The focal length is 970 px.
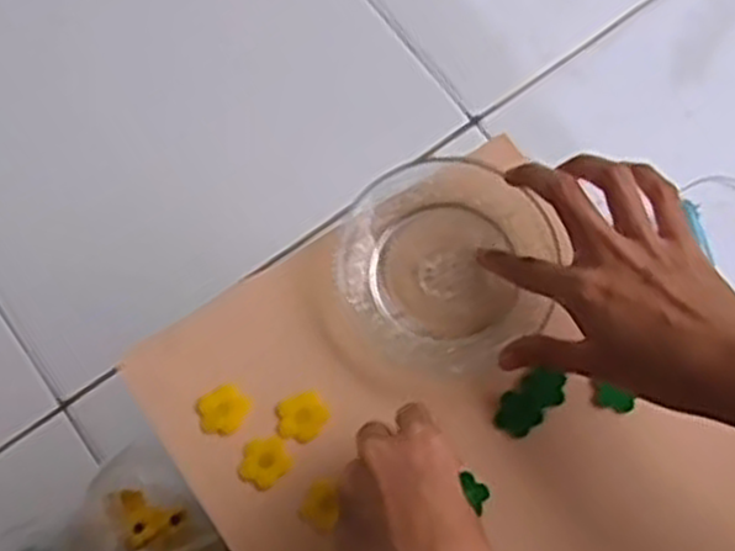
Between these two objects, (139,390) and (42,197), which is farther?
(42,197)

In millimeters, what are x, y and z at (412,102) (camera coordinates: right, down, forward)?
(37, -142, 800)

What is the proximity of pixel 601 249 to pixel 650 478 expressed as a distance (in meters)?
0.12

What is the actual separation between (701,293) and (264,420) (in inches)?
8.63

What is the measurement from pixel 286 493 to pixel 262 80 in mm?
440

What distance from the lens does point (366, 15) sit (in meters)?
0.81

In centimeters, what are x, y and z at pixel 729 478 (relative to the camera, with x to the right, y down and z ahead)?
(17.5, 9.9, 46.1)

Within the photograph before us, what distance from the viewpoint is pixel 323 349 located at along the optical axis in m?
0.50

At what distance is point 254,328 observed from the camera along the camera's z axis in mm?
505

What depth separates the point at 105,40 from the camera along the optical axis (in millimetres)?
824

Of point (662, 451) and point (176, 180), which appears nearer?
point (662, 451)

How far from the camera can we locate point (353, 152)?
809mm

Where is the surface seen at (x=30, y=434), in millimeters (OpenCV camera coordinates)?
(-254, 120, 747)

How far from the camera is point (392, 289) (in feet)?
1.66

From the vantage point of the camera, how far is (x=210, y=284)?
80.7 cm

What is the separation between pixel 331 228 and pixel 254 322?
63mm

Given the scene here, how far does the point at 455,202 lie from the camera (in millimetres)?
509

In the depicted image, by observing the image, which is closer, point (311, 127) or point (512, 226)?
point (512, 226)

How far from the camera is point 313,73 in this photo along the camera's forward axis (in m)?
0.81

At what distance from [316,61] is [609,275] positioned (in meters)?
0.46

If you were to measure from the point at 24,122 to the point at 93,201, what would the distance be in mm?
85
